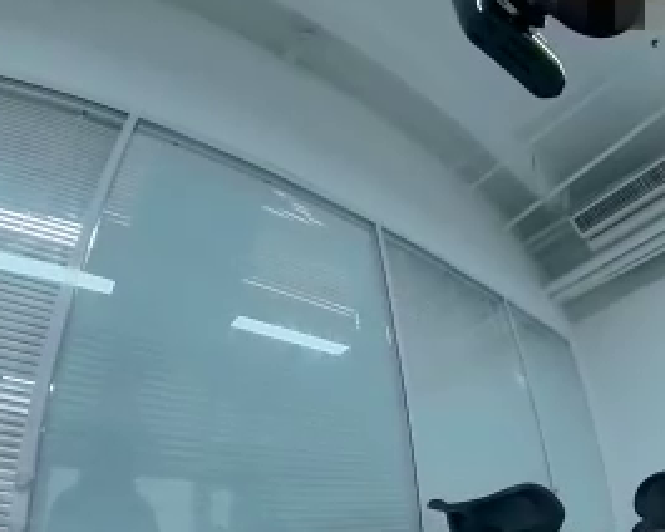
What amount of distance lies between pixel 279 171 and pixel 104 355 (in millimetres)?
1012

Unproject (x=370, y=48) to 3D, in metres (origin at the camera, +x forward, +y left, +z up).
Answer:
(2.141, -0.227, 1.251)

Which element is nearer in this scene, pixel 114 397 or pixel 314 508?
pixel 114 397

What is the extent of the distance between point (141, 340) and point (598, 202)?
10.351 ft

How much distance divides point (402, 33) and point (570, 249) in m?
2.327

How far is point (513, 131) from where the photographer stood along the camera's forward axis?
8.538ft

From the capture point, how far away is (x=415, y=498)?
3.435ft

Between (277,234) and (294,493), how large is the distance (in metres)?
0.854

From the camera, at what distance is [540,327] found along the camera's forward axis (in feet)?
8.445

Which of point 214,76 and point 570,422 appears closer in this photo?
point 214,76

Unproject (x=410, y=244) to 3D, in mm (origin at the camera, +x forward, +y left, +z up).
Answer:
(1883, -380, 110)

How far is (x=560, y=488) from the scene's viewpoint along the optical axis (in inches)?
65.64

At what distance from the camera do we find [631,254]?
2.593 meters

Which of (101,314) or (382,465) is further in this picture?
(382,465)

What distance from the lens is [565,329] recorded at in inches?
115.39

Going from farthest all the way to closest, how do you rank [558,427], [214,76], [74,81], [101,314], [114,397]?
[558,427] → [214,76] → [74,81] → [101,314] → [114,397]

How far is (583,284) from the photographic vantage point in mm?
2920

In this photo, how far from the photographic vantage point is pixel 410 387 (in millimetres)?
1311

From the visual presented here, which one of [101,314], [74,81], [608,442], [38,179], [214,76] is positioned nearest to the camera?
[101,314]

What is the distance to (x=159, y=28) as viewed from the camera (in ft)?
5.549

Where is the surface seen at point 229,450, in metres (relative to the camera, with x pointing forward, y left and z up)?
(0.796, 0.242, -0.431)

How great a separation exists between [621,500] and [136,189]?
336.5 centimetres

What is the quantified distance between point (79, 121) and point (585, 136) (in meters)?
3.121
